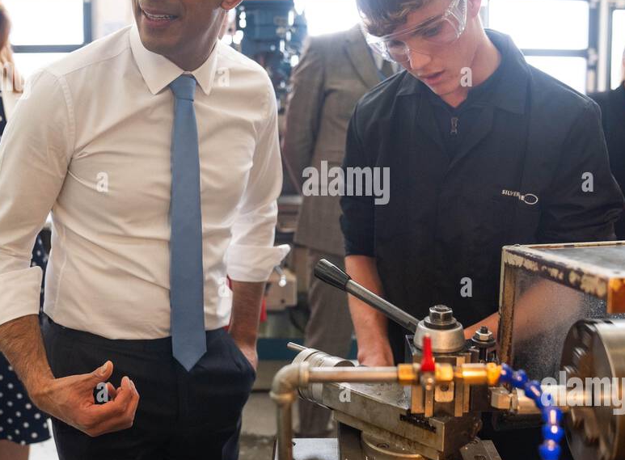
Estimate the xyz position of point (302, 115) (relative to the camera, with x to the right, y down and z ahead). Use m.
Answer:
(-0.03, -0.42, 2.64)

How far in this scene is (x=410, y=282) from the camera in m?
1.33

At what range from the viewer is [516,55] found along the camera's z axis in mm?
1294

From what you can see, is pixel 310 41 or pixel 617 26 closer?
pixel 310 41

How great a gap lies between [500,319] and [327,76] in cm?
178

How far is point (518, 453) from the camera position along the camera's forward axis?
48.9 inches

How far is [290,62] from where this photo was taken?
3.22 meters

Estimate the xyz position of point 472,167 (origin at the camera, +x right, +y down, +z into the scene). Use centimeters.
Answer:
(28, -11, 127)

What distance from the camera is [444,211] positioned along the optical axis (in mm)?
1281

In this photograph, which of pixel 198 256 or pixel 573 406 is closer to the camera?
pixel 573 406

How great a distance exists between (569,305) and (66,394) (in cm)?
75

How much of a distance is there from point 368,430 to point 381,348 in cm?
37

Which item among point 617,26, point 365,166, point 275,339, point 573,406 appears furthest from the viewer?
point 617,26

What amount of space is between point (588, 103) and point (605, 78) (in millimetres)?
4357

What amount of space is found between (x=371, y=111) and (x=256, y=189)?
0.96 feet

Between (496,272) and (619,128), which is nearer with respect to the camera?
(496,272)

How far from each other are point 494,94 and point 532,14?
4400 mm

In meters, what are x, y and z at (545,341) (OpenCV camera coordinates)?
(0.33, 0.16, 1.00)

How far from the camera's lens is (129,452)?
47.7 inches

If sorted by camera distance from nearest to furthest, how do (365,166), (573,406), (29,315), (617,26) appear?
(573,406)
(29,315)
(365,166)
(617,26)

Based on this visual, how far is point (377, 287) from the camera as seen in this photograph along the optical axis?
4.63 feet

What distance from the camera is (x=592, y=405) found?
2.60 ft

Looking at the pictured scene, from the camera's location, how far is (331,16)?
5.25 meters
